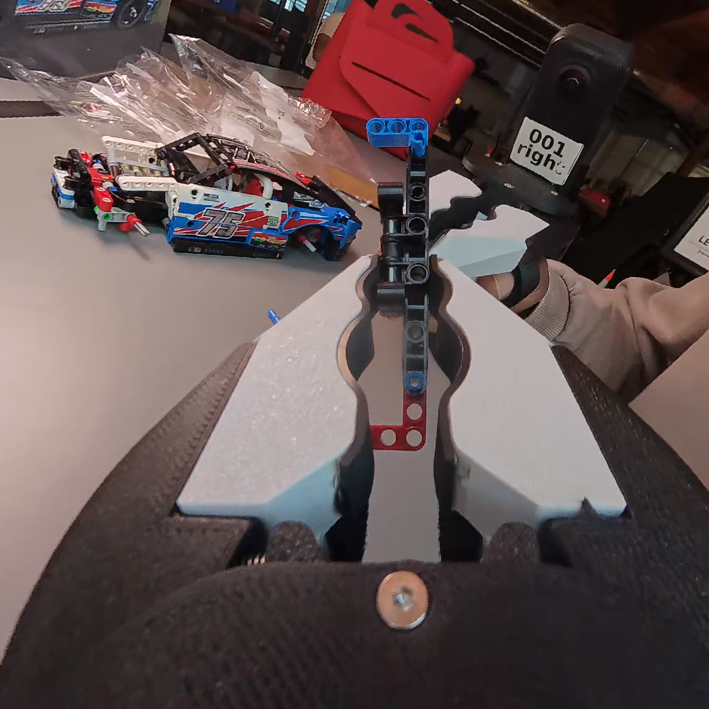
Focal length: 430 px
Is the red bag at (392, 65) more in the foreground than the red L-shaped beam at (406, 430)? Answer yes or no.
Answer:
no
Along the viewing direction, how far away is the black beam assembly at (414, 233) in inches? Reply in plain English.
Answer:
The black beam assembly at (414, 233) sits 5.1 inches from the camera.
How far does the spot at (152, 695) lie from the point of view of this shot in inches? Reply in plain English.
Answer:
Seen from the camera, the spot at (152, 695) lies at a depth of 2.0 inches.
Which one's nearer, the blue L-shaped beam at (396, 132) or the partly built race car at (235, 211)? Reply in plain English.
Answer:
Comparing the blue L-shaped beam at (396, 132) and the partly built race car at (235, 211), the smaller distance from the camera belongs to the blue L-shaped beam.
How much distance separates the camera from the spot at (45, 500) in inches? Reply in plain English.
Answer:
The distance from the camera to the spot at (45, 500) is 7.4 inches.
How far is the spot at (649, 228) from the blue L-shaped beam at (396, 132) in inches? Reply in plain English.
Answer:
The distance of the spot at (649, 228) from the blue L-shaped beam at (396, 132) is about 48.2 inches.
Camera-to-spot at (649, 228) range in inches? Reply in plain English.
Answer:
The range from the camera to the spot at (649, 228) is 41.4 inches.
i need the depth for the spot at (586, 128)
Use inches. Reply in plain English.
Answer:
Seen from the camera, the spot at (586, 128) lies at a depth of 8.5 inches.
